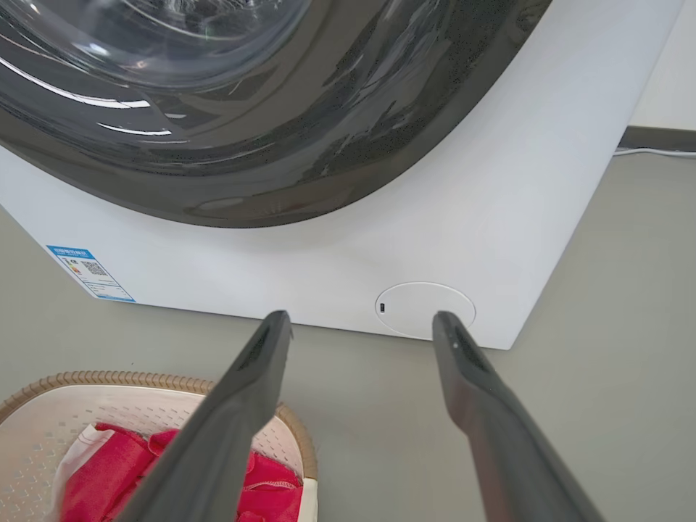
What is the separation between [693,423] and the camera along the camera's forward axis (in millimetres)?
338

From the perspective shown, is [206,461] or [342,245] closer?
[206,461]

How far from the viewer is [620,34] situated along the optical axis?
190 mm

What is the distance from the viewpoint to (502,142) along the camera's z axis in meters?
0.243

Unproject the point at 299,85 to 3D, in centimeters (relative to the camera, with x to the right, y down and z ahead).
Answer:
(-2.9, -10.4, 21.9)

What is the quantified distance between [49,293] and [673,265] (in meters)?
0.990

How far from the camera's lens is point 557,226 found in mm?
283

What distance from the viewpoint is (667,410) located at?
351mm

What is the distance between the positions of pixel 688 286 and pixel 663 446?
0.261m

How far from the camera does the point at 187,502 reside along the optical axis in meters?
0.053

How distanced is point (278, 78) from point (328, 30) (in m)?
0.042

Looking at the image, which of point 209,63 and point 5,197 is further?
point 5,197

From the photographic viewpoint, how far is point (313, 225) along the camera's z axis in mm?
328

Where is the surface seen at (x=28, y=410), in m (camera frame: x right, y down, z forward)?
(-0.274, 0.128, 0.290)

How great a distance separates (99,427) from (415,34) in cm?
41.2

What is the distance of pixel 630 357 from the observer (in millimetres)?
401

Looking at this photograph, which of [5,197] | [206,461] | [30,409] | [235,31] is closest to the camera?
[206,461]
